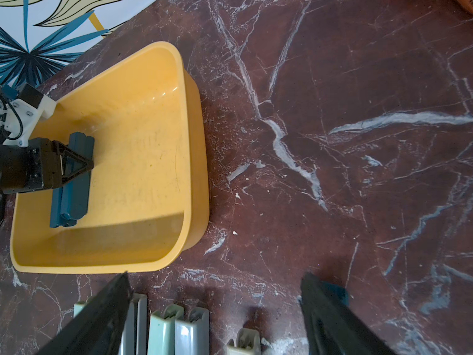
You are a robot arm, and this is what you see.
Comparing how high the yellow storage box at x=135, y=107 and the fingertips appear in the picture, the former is higher.
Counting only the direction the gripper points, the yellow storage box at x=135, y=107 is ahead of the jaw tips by 0.298 metres.
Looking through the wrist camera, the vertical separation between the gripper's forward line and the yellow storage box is 0.009 metres up.
